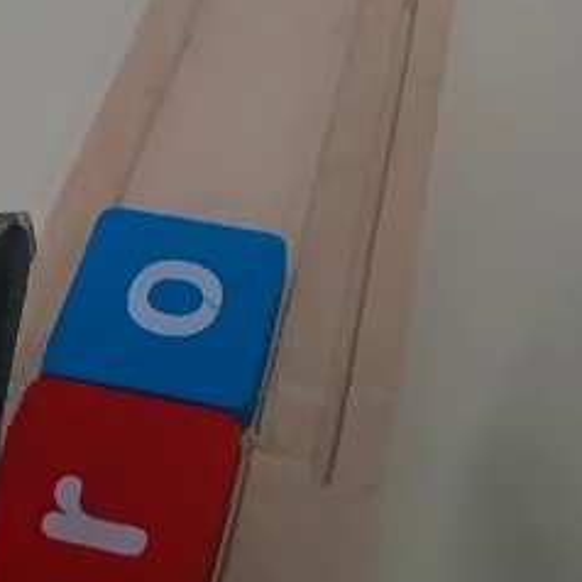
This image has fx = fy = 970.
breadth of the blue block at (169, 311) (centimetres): 3
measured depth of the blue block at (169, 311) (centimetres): 14
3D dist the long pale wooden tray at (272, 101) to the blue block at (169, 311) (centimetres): 6
